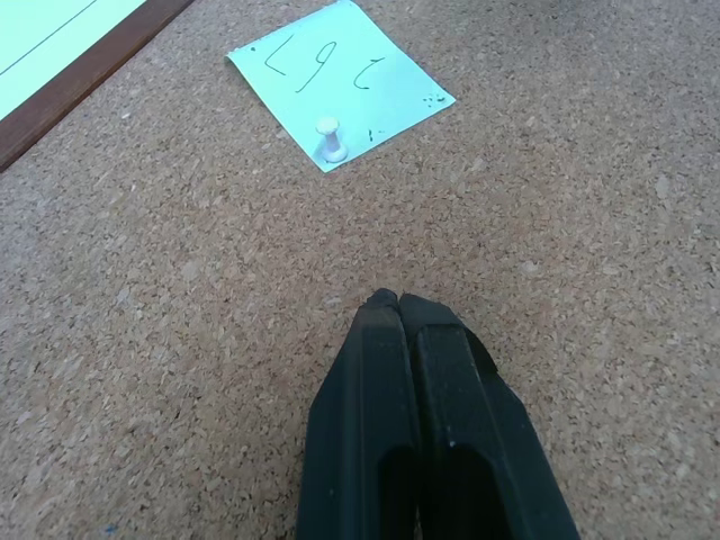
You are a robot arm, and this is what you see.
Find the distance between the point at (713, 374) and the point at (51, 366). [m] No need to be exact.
~0.15 m.
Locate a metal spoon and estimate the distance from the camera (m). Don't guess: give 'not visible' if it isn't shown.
not visible
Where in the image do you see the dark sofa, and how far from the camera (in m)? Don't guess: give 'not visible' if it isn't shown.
not visible
